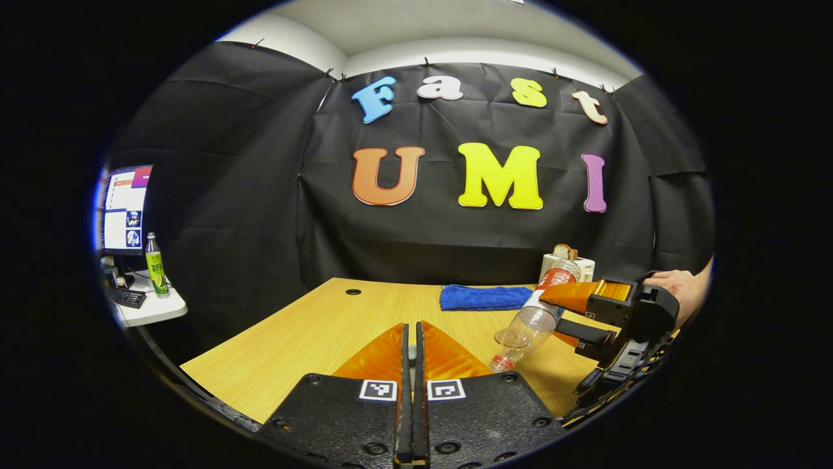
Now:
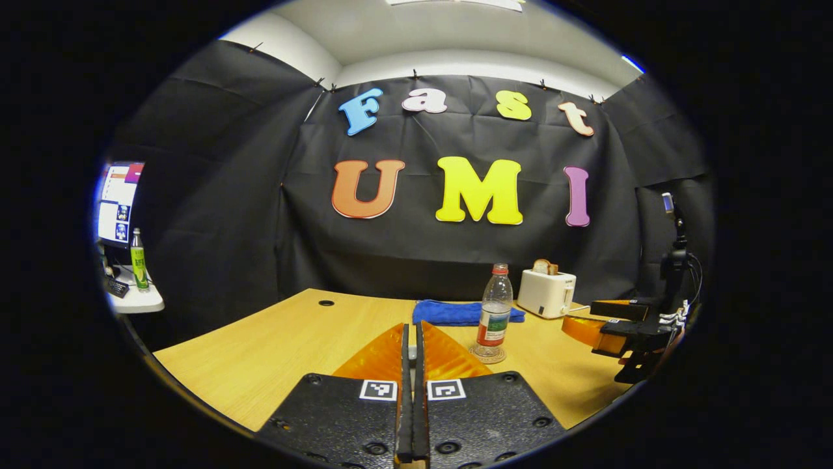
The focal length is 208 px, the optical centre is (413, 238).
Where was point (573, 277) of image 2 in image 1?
[591, 263]
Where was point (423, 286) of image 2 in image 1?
[449, 271]
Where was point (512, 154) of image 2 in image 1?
[531, 141]
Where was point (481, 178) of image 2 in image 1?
[502, 164]
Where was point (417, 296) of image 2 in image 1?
[443, 281]
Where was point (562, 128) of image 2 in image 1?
[577, 116]
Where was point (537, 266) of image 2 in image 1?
[557, 251]
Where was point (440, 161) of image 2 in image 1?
[460, 147]
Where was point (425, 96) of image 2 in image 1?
[439, 83]
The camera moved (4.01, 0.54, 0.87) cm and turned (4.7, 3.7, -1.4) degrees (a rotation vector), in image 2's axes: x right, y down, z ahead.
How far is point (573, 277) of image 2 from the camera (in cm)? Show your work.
In image 1: (591, 263)
Lens distortion: too large to triangulate
Estimated depth ≈ 48.9 cm
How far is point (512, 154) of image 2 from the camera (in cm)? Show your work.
In image 1: (531, 141)
Lens distortion: too large to triangulate
Estimated depth ≈ 75.4 cm
